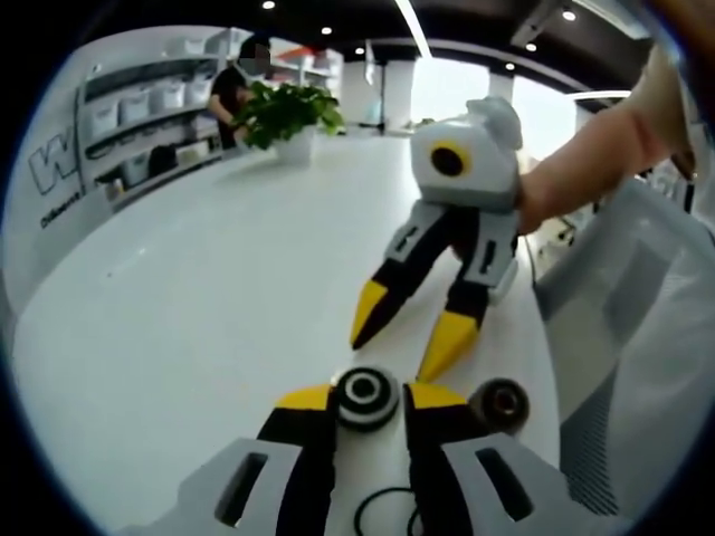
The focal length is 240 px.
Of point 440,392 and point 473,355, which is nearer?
point 440,392

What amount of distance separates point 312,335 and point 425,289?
114mm

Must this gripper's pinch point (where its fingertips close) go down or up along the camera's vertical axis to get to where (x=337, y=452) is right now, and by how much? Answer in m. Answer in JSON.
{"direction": "down", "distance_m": 0.043}

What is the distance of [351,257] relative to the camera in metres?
0.263

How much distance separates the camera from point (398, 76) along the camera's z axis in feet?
11.844

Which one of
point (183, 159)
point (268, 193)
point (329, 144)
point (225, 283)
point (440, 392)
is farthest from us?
point (183, 159)

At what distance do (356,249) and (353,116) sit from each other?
496.9cm

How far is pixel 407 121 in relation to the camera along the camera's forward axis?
13.447ft

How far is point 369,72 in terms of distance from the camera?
136.1 cm

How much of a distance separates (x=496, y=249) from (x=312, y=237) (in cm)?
22.6

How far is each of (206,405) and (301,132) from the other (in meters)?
0.733

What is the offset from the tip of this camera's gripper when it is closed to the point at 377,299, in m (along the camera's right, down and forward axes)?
(0.004, -0.042, 0.046)

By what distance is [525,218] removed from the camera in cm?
17.6

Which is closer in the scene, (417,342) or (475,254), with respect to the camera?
(475,254)

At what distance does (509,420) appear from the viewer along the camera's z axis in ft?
0.333

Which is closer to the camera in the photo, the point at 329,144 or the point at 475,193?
the point at 475,193

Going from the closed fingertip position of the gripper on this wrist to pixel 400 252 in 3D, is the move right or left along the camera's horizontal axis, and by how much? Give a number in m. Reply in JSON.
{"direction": "right", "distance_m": 0.022}

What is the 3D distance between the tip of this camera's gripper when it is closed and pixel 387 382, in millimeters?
16

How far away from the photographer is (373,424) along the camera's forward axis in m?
0.114

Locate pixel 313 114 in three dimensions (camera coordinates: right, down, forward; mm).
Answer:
(-155, -469, 569)

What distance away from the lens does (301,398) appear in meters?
0.091

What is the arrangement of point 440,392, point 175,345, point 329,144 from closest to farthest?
point 440,392
point 175,345
point 329,144

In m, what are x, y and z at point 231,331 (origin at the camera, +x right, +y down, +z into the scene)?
(-0.113, 0.047, 0.173)

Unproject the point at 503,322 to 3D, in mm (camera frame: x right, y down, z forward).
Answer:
(125, 43, 190)

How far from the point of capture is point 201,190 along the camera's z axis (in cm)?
53.0

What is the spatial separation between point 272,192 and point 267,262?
0.277m

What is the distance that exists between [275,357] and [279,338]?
18 mm
